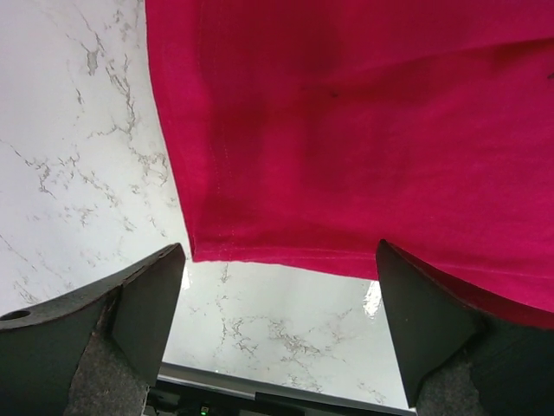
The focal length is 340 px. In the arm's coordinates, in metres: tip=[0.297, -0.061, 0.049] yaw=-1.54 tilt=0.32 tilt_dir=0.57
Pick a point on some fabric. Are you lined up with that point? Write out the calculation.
Fabric: at (331, 127)
Going straight down, the gripper lands at: (289, 207)
Error right in the image ≈ 0.018 m
Error up in the image ≈ 0.045 m
Image right, in the arm's axes = (cos(yaw), sin(yaw)) = (cos(-1.54), sin(-1.54)) = (0.031, -1.000)
Image up, in the arm's axes = (-sin(yaw), cos(yaw)) = (1.000, 0.031)
Move = error right × image right + error up × image up = 0.018 × (0.031, -1.000) + 0.045 × (1.000, 0.031) = (0.046, -0.017) m
Goal = tip + move = (0.297, -0.061) + (0.046, -0.017) = (0.343, -0.078) m
Distance to move = √(0.046² + (-0.017)²) = 0.049 m
Lined up (within 0.02 m)? 0.049 ≥ 0.02, so no
